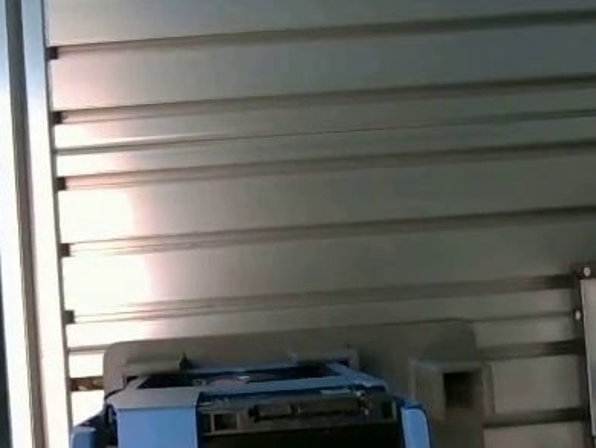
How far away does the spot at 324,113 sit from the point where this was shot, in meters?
It's 0.376 meters away.
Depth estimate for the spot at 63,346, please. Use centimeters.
Estimated at 34.0 centimeters.
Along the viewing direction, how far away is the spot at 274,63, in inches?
Maybe 14.8 inches.
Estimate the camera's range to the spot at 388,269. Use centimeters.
Maybe 36.9 centimeters.
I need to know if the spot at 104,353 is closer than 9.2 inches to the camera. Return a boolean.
false
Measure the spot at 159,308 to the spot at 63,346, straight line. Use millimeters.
Close to 61 millimeters.
